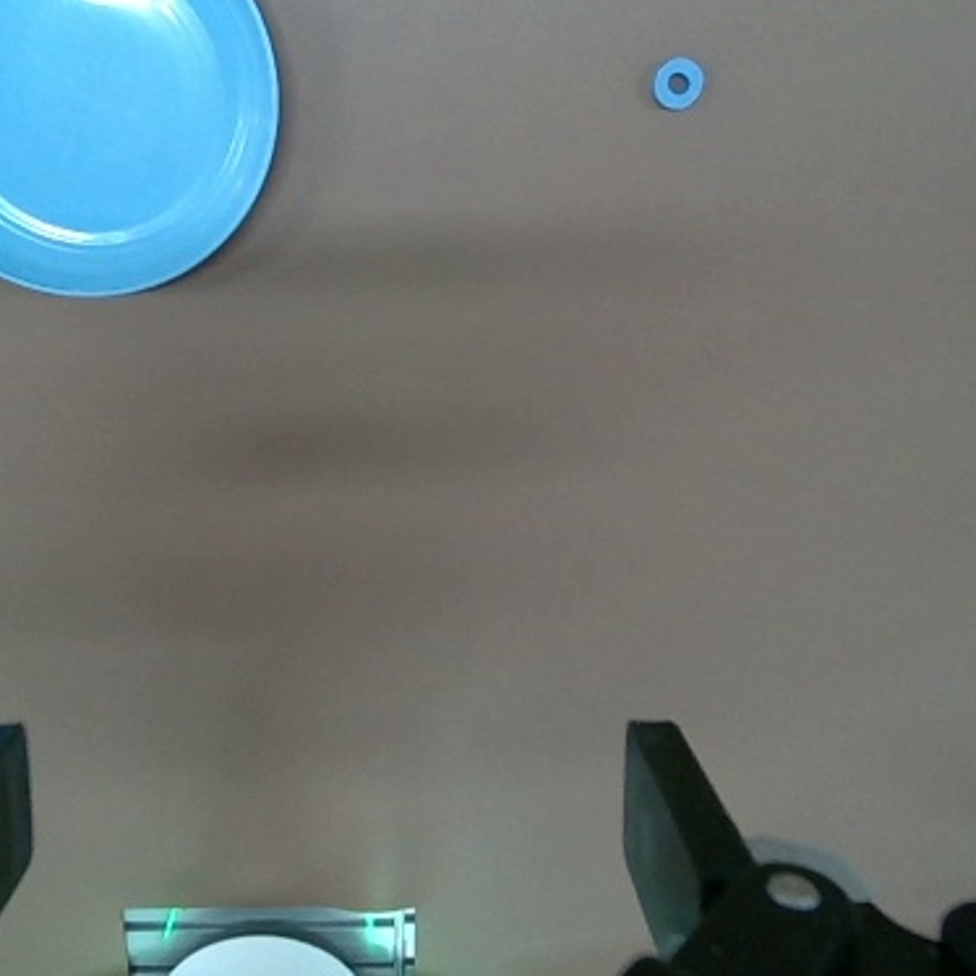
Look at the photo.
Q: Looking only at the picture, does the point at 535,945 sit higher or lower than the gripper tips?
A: lower
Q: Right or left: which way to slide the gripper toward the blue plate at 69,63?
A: left
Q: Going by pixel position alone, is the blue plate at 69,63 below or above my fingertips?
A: above
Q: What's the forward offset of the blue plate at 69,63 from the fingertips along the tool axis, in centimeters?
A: 34.8
